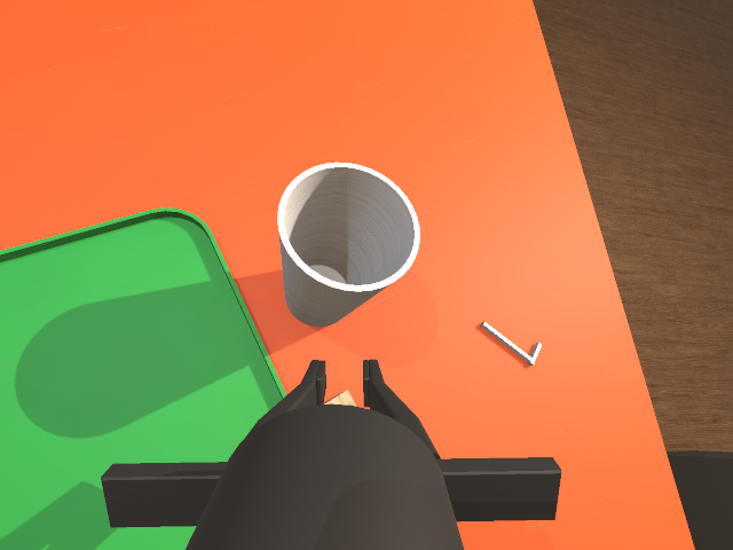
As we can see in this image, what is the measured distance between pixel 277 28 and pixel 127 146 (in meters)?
0.19

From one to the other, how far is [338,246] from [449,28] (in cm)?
35.0

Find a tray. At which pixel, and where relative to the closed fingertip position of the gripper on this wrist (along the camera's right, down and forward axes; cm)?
[118,372], offset (-13.6, 1.3, 5.2)

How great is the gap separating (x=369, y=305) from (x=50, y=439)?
0.20 m

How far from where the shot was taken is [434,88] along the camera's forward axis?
0.39 metres

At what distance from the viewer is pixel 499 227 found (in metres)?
0.35

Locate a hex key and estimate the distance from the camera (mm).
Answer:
[512, 346], 296 mm

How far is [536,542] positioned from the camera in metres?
0.25

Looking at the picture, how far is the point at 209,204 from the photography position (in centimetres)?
27.8

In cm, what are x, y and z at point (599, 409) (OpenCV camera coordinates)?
(18.8, 10.9, 30.2)

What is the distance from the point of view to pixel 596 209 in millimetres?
1621

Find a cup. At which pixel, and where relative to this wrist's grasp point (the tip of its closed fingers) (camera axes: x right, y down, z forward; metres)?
(343, 240), offset (-0.006, -0.067, 0.080)

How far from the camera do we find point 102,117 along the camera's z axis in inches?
11.06

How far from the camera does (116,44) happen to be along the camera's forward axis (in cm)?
30.9

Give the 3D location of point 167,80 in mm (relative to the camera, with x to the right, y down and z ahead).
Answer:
(-164, -160, 309)

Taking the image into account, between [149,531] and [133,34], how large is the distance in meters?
0.37

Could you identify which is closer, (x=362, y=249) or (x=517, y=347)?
(x=362, y=249)

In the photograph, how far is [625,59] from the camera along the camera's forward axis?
2180 mm

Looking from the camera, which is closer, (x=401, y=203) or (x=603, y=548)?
(x=401, y=203)

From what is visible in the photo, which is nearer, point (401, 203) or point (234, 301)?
point (401, 203)
